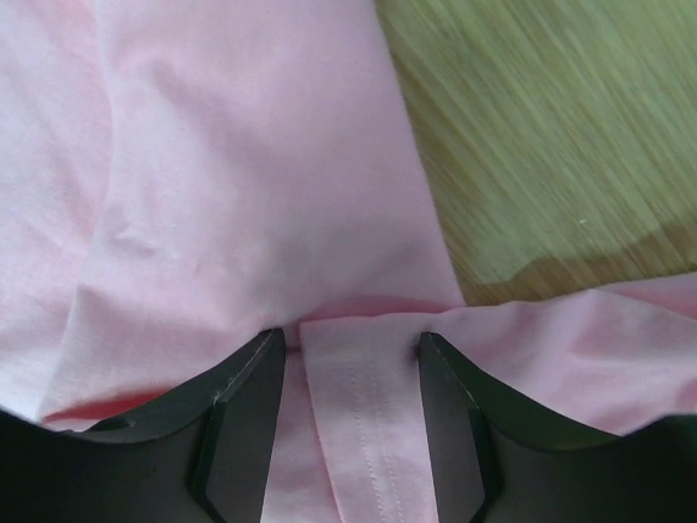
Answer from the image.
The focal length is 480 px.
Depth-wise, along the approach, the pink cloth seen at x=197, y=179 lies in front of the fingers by 14mm.
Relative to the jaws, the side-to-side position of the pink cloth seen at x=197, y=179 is 37mm to the left.
